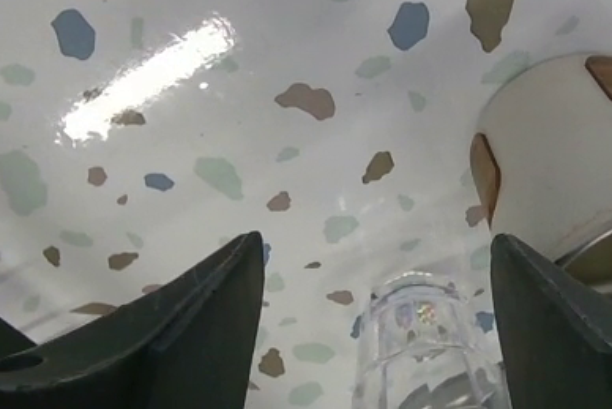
Q: Forward distance along the gripper's pointing direction, fingertips to the tan cup at [592, 166]?
A: 18 millimetres
Q: Is the tan cup at [592, 166] on the left or right of the gripper as seen in the photo?
A: Right
